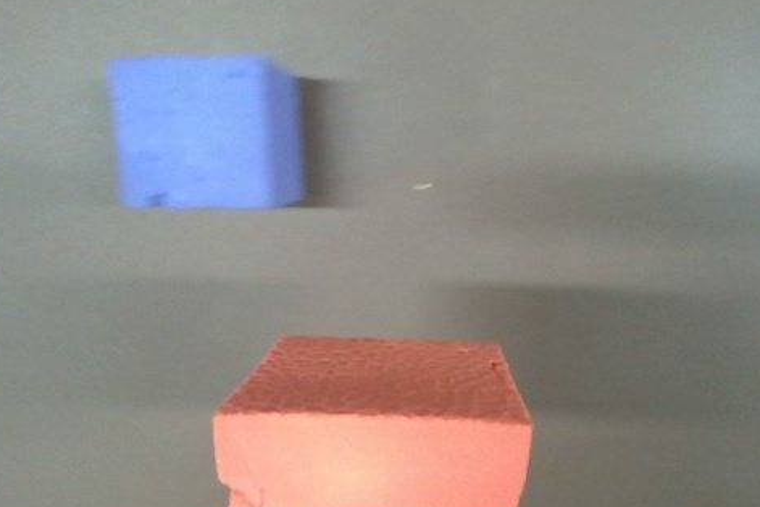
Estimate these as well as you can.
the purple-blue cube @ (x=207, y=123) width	8 cm.
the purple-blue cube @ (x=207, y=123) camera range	24 cm.
